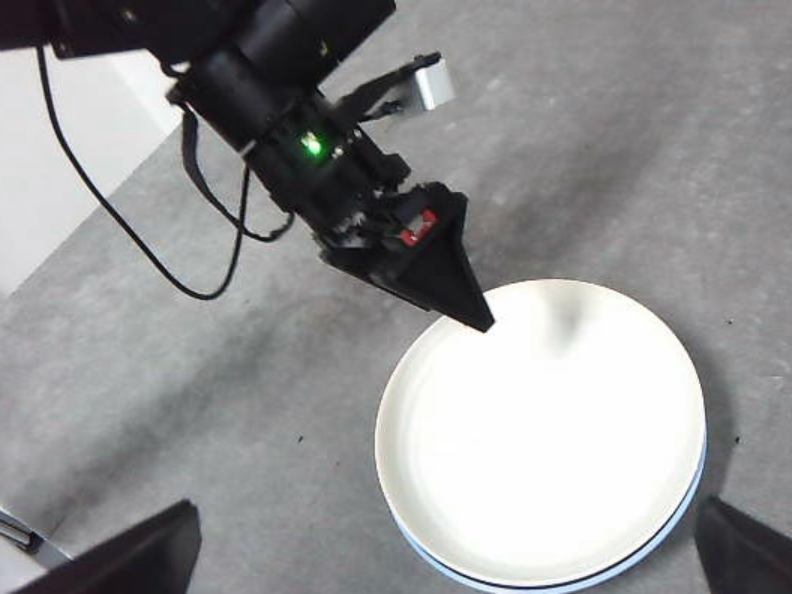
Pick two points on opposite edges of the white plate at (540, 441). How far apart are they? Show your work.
True size ≈ 20.0 cm
Opposite edges: (394, 517), (686, 354)
Size in the image = √((686 - 394)² + (517 - 354)²) = 334 px
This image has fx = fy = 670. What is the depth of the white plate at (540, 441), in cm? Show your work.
Depth = focal length · true size / size in the image = 670 · 20.0 / 334 = 40.1 cm
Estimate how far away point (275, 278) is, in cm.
62.8
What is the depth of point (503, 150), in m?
0.63
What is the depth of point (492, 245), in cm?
55.8
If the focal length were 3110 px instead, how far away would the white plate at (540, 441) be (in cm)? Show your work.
Depth = focal length · true size / size in the image = 3110 · 20.0 / 334 = 186.2 cm
